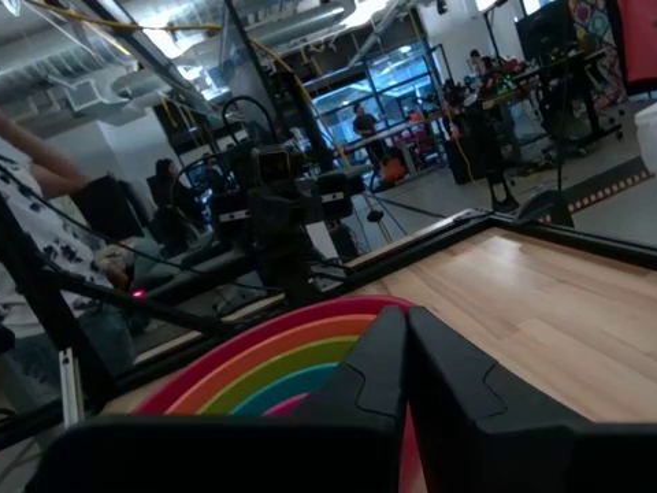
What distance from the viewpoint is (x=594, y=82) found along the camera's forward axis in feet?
13.736

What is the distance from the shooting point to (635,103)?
436.8 centimetres

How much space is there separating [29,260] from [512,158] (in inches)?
173.65

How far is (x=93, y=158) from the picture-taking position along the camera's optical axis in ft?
16.377

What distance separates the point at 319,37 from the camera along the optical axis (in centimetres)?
523.2

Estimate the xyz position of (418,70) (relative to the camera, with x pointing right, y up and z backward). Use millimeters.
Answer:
(1055, 2060, -5130)

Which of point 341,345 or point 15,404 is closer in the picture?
point 341,345

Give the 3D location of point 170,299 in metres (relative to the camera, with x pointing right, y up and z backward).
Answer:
(-0.400, -0.134, -1.150)

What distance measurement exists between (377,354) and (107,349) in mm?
810

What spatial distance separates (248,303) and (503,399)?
870mm

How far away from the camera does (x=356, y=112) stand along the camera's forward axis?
5210 mm

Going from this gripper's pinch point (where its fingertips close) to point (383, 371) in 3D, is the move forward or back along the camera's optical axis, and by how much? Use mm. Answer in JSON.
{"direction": "back", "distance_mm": 38}

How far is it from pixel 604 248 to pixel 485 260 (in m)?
0.170

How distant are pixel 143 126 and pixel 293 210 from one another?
16.674ft

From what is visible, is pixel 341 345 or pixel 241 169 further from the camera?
pixel 241 169

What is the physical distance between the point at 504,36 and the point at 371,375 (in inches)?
213.69

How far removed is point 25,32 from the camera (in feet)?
14.179

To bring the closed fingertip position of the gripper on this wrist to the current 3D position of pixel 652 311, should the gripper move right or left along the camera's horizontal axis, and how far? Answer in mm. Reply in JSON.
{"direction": "right", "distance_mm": 278}

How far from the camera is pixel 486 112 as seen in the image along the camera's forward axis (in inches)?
163.29

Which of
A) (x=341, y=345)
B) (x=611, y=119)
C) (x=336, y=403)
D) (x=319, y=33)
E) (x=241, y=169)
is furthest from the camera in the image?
(x=319, y=33)

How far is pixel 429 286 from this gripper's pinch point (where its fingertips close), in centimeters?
55.8

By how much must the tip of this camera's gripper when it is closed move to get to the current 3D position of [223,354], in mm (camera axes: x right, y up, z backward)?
(-114, -81, -311)

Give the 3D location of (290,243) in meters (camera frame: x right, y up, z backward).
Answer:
(-0.061, 0.006, -0.738)

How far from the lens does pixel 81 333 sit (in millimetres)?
713

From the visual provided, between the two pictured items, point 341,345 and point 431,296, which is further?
point 431,296

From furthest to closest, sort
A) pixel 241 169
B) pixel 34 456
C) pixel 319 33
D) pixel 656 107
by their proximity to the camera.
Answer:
pixel 319 33 > pixel 656 107 > pixel 34 456 > pixel 241 169

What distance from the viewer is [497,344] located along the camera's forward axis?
438 millimetres
